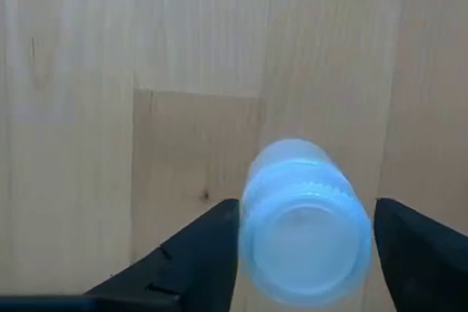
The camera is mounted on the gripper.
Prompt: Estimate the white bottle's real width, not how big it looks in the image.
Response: approx. 1.2 in

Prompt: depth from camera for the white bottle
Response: approx. 3.5 in

